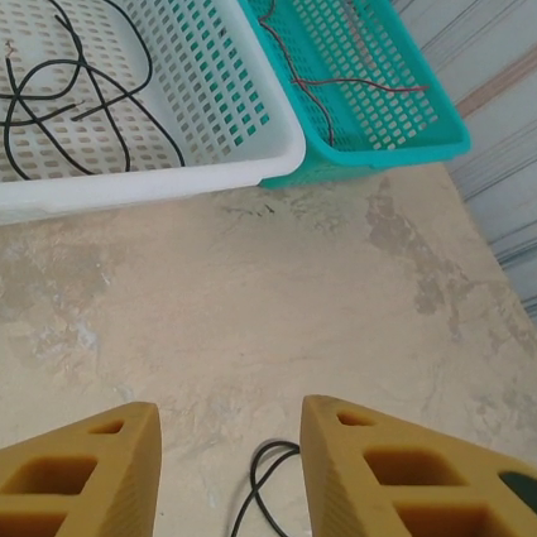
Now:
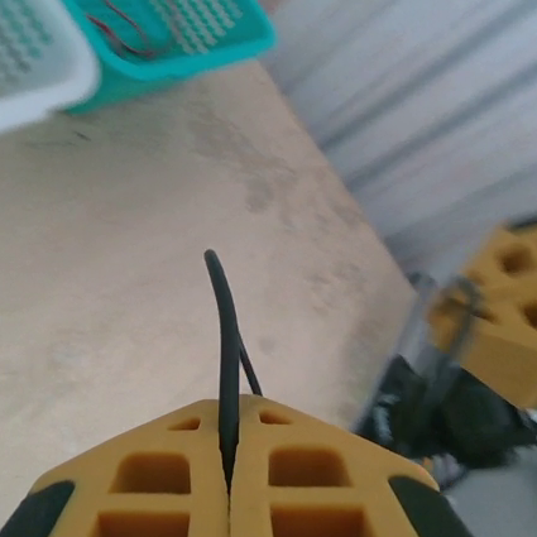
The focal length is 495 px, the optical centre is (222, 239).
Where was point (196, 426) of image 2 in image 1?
on the gripper
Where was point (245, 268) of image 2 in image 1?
[406, 368]
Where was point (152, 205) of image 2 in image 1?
[322, 284]
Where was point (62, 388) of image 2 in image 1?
[214, 439]
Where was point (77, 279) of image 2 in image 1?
[245, 339]
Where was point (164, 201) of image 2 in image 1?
[334, 283]
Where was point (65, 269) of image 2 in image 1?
[235, 326]
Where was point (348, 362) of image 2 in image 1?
hidden
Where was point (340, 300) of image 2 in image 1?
[508, 431]
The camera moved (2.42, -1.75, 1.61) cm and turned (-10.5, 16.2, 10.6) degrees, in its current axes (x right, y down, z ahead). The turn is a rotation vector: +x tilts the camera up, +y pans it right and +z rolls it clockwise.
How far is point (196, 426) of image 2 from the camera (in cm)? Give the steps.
Match in image 1: it moves with the camera, so can't triangulate
Depth ≈ 8.1 cm
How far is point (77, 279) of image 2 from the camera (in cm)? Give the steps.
Match in image 1: (245, 339)
Lens distortion: small
Corrected for the turn = (245, 339) rotated by (10.5, -16.2, -10.6) degrees = (114, 255)
Shift in x = 114 − 77 = 37 px
Pixels from centre = 114 − 222 = -108 px
Depth = (focal length × move right − pixels from centre × move ahead) / shift = (495 × 2.42 − (-108) × 1.61) / 37 = (1197.9 − (-173.88)) / 37 = 1371.78 / 37 = 37.1 cm
